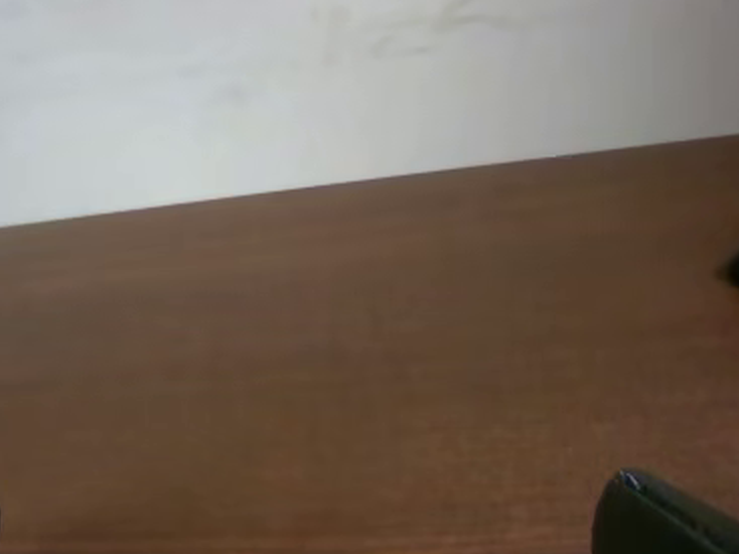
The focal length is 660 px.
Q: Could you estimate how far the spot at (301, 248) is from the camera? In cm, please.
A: approx. 53.2 centimeters
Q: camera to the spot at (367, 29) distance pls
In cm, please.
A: approx. 56.7 centimeters
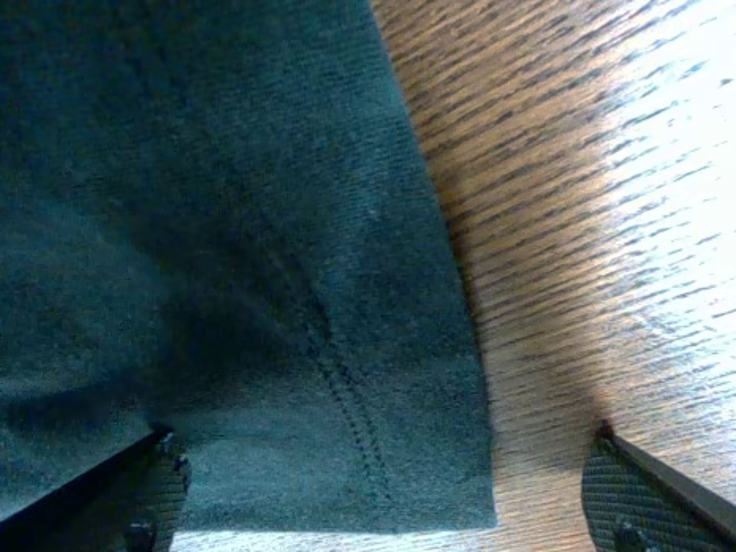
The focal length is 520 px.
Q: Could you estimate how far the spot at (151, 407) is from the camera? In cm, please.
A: approx. 9.9 centimeters
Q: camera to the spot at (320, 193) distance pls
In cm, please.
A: approx. 6.7 centimeters
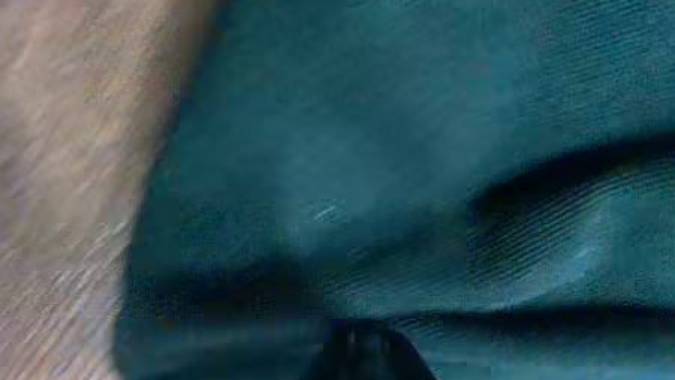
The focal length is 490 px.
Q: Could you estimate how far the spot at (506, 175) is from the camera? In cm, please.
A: approx. 7.8 centimeters
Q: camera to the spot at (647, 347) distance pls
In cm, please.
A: approx. 8.9 centimeters
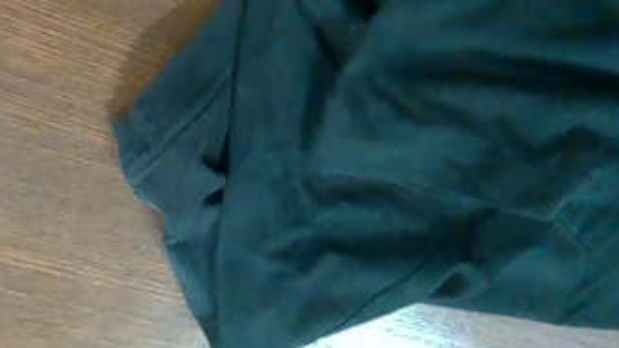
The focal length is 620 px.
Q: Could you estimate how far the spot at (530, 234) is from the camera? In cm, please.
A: approx. 34.0 centimeters
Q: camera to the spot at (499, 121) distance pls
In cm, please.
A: approx. 30.7 centimeters
